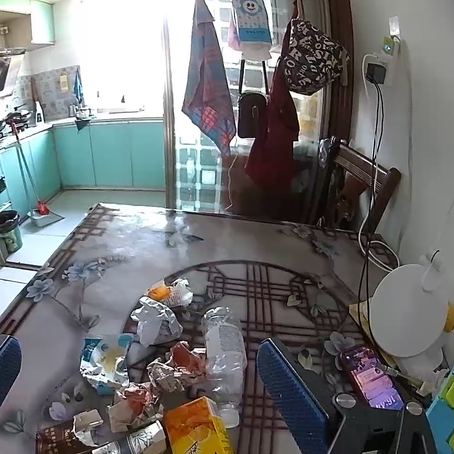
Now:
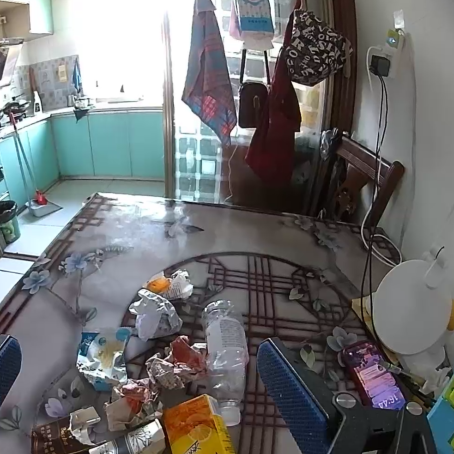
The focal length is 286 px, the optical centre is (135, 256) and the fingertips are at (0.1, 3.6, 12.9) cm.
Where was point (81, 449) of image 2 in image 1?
[85, 450]
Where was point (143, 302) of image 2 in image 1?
[144, 309]
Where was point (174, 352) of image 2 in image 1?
[175, 356]
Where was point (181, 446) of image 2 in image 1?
[181, 446]
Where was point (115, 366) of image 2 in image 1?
[117, 371]
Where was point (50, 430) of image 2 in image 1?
[54, 432]
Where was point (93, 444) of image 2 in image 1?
[95, 445]
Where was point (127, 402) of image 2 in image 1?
[129, 404]
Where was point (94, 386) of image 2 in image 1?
[97, 390]
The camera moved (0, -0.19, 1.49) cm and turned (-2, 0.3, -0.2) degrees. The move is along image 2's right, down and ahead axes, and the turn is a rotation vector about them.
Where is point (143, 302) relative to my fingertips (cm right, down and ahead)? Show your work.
In image 1: (144, 309)
Lens distortion: small
With the camera's turn undone = (144, 309) rotated by (2, -0.3, 0.2) degrees = (142, 299)
Parallax in y = 299 - 302 = -3 px, too small to triangulate
Depth ≈ 39.7 cm
Right of the camera = (x - centre x) · depth / focal length = (143 - 135) · 39.7 / 286 = 1.1 cm
Down from the camera = (y - centre y) · depth / focal length = (302 - 256) · 39.7 / 286 = 6.4 cm
From the fingertips = (right, down, depth) - fingertips = (1.1, 6.4, 39.7) - (0.1, 3.6, 12.9) = (1.0, 2.8, 26.8) cm
Between the fingers? no
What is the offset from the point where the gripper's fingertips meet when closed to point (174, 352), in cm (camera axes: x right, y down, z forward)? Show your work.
In image 1: (175, 356)
Lens distortion: small
With the camera's turn undone = (175, 356) rotated by (2, -0.3, 0.2) degrees = (173, 345)
Parallax in y = 345 - 352 = -7 px, too small to triangulate
Depth ≈ 34.0 cm
Right of the camera ≈ 4.9 cm
Down from the camera ≈ 12.0 cm
From the fingertips = (right, down, depth) - fingertips = (4.9, 12.0, 34.0) - (0.1, 3.6, 12.9) = (4.8, 8.4, 21.1) cm
Between the fingers? no
